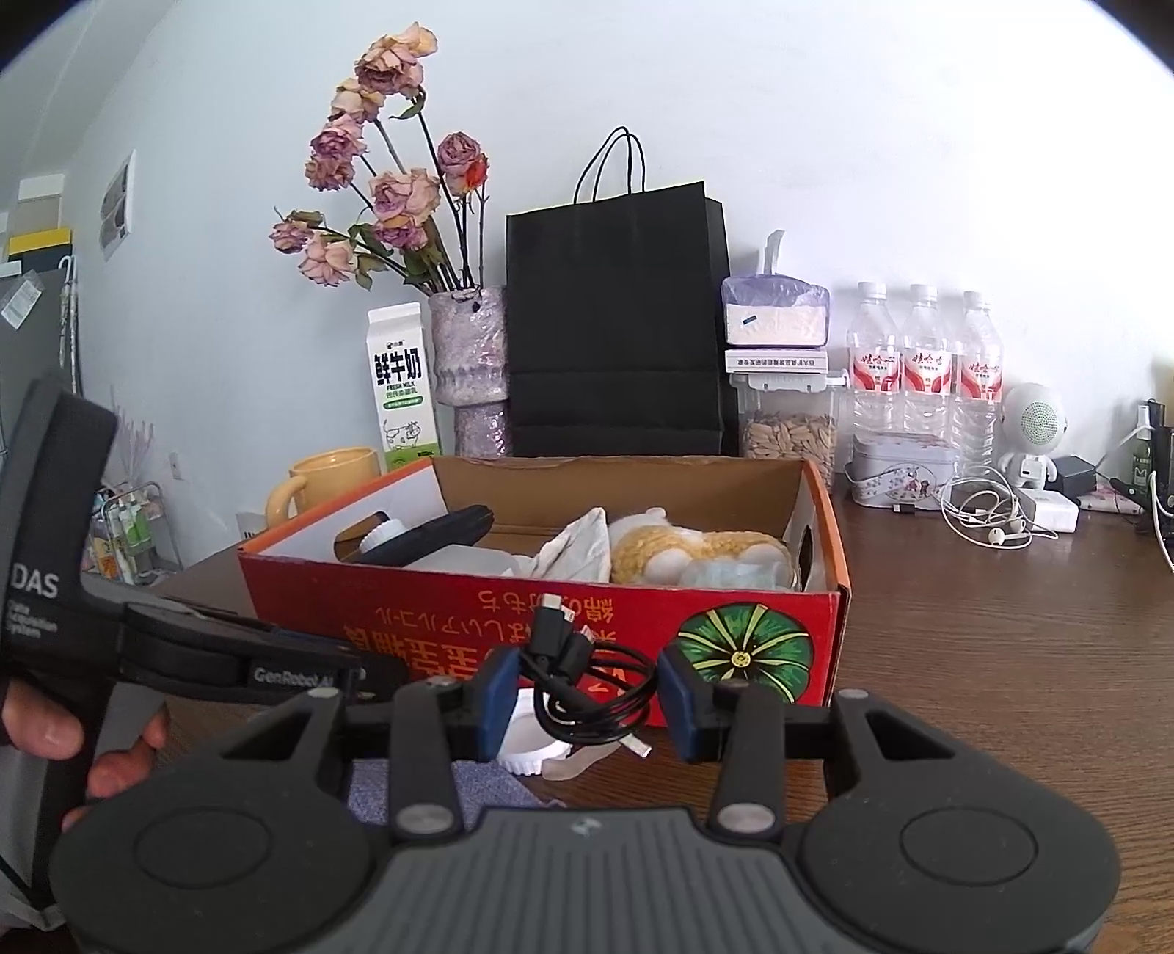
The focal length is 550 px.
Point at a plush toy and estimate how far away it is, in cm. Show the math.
Location: (654, 551)
Opposite edges: (610, 547), (785, 547)
Span in the image = 785 − 610 = 175 px
True span ≈ 9.5 cm
Depth = focal length × true span ÷ span in the image = 550 × 9.5 ÷ 175 = 29.9 cm
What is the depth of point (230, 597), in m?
0.393
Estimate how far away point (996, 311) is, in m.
0.465
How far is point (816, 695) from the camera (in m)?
0.197
